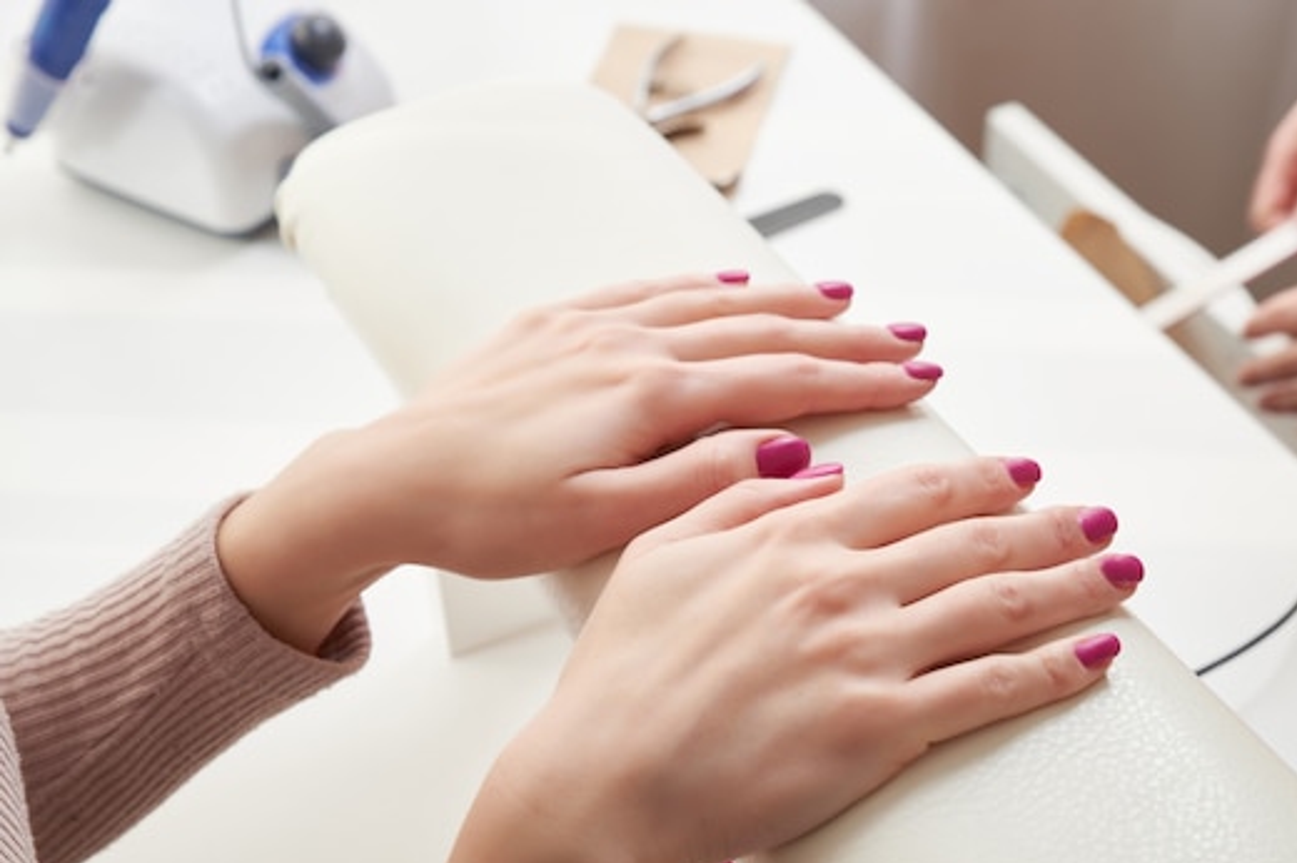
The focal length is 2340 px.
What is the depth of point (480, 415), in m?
1.07
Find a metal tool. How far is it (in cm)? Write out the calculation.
Position in the image: (689, 101)
Edge pixels: (632, 98), (761, 78)
Apparent span = √((761 − 632)² + (98 − 78)²) = 131 px
Real span ≈ 9.0 cm
Depth = focal length × real span / apparent span = 2340 × 9.0 / 131 = 160.8 cm
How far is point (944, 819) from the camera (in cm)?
92.9
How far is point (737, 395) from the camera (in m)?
1.05
